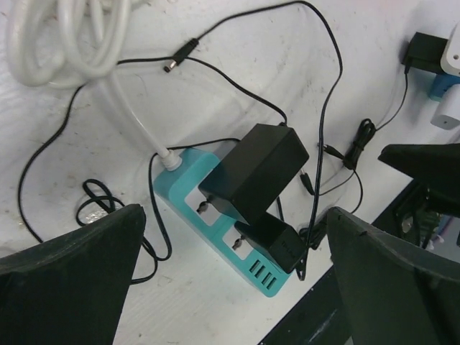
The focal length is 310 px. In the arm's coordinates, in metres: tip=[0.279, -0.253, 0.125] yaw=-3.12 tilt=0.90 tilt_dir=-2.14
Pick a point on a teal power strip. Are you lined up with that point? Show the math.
Teal power strip: at (176, 183)
Where the gripper would land if it went straight down: (162, 179)
Gap right in the image ≈ 0.006 m
Gap up in the image ≈ -0.002 m
Image right, in the arm's axes = (cos(yaw), sin(yaw)) = (cos(-3.12), sin(-3.12)) = (-1.000, -0.022)
Image up, in the arm's axes = (-sin(yaw), cos(yaw)) = (0.022, -1.000)
Move = gap right · image right + gap up · image up = 0.006 · (-1.000, -0.022) + (-0.002) · (0.022, -1.000) = (-0.006, 0.002) m
New position = tip + move = (0.279, -0.253) + (-0.006, 0.002) = (0.273, -0.251) m
Length of the move = √((-0.006)² + 0.002²) = 0.006 m
Lined up (within 0.02 m)? 0.006 < 0.02, so yes
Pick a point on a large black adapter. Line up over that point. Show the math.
Large black adapter: at (241, 187)
Where the gripper would land if it went straight down: (162, 179)
Gap right in the image ≈ 0.032 m
Gap up in the image ≈ 0.000 m
Image right, in the arm's axes = (cos(yaw), sin(yaw)) = (cos(-3.12), sin(-3.12)) = (-1.000, -0.022)
Image up, in the arm's axes = (-sin(yaw), cos(yaw)) = (0.022, -1.000)
Move = gap right · image right + gap up · image up = 0.032 · (-1.000, -0.022) + 0.000 · (0.022, -1.000) = (-0.032, -0.001) m
New position = tip + move = (0.279, -0.253) + (-0.032, -0.001) = (0.247, -0.254) m
Length of the move = √((-0.032)² + (-0.001)²) = 0.032 m
Lined up before moving (within 0.02 m)? 0.032 ≥ 0.02, so no
